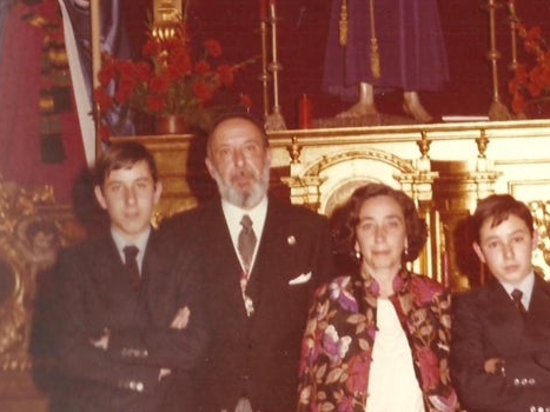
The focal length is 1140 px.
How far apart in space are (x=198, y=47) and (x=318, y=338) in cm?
437

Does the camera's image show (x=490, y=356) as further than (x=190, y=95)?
No

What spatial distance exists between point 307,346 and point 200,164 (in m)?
2.12

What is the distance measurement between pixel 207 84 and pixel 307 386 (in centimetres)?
253

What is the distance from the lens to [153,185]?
11.5ft

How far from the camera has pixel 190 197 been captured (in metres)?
5.37

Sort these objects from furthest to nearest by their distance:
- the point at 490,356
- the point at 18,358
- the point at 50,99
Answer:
the point at 50,99, the point at 18,358, the point at 490,356

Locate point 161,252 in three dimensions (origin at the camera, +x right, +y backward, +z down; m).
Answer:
(-0.34, -3.45, 0.14)

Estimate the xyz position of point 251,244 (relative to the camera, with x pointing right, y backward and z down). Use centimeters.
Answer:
(-8, -375, 13)

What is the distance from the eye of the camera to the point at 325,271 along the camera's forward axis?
376cm

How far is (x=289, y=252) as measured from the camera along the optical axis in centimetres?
372

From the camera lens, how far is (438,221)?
16.9 ft

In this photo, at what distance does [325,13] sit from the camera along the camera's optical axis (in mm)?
7617

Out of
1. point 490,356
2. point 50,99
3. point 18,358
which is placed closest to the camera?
point 490,356

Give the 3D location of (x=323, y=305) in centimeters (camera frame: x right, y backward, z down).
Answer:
(15, -345, 30)

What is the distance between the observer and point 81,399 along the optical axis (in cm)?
333

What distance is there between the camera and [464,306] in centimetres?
341

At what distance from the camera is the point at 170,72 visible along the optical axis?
5.49 metres

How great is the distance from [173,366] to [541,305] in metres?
1.11

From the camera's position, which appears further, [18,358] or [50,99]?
[50,99]

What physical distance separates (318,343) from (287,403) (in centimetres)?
33

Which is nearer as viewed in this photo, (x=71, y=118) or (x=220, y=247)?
(x=220, y=247)

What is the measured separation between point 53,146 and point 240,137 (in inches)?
128
